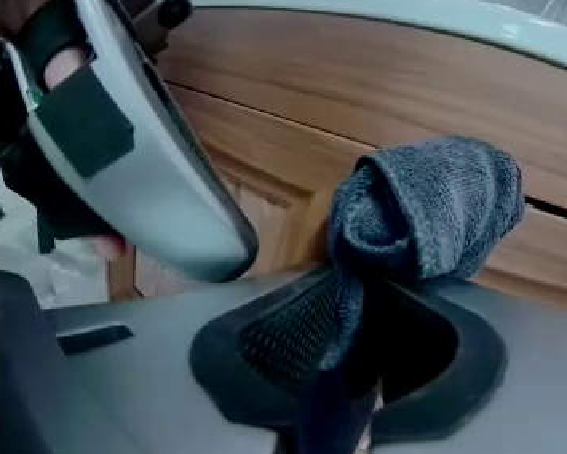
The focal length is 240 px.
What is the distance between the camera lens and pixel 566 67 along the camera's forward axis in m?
0.046

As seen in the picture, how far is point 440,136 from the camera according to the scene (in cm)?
9.2

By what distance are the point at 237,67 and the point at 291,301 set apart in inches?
5.90

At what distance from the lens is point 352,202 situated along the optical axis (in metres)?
0.097

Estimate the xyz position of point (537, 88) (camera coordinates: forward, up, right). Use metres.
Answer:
(0.059, 0.057, 0.117)

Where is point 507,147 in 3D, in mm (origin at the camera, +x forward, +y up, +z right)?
(77, 30, 102)

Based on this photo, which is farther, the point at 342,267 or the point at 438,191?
the point at 342,267

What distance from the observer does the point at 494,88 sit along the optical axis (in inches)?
2.81

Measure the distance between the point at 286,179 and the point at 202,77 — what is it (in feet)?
0.364

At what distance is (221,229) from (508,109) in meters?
0.131

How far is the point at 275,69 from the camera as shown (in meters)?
0.132

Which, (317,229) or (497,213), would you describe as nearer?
(497,213)

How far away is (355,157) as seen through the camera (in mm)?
117

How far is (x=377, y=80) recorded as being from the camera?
101mm

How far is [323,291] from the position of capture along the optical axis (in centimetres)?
10.0

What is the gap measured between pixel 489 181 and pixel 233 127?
15.2 centimetres

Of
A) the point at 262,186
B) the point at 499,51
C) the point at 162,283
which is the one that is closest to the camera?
the point at 499,51

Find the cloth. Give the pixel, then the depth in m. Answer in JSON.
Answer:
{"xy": [435, 202], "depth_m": 0.073}
